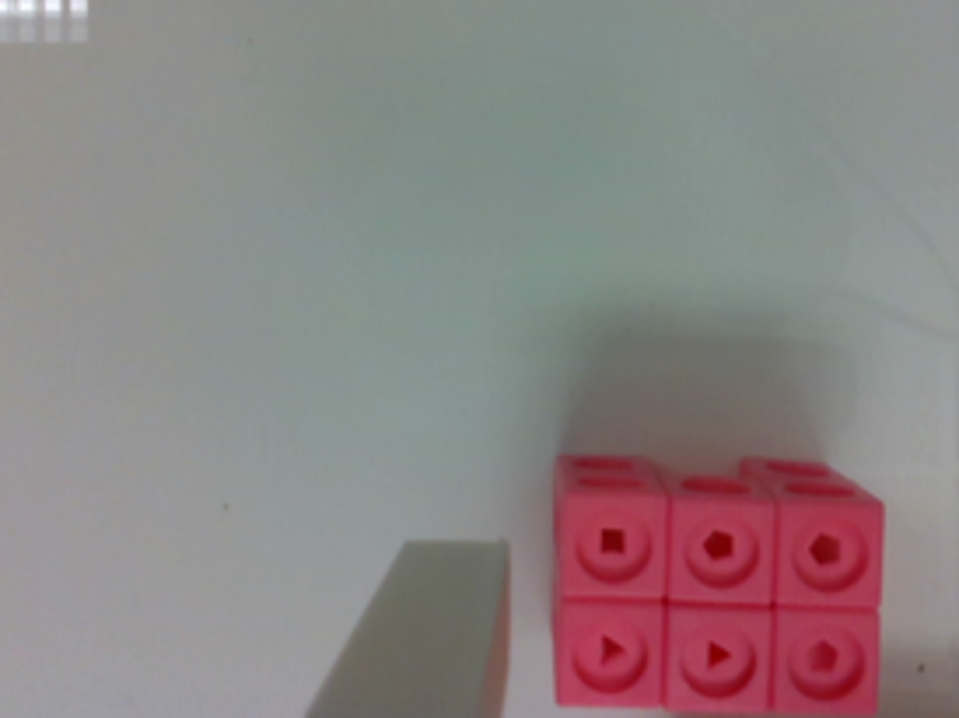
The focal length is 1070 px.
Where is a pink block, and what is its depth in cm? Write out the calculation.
Position in the image: (827, 649)
Edges: (775, 661), (876, 661)
Span in pixels = 876 − 775 = 101 px
Actual span ≈ 1.8 cm
Distance from the camera = focal length × actual span ÷ span in pixels = 1070 × 1.8 ÷ 101 = 19.1 cm
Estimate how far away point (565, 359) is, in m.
0.221
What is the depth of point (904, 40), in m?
0.224
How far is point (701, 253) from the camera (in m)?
0.222
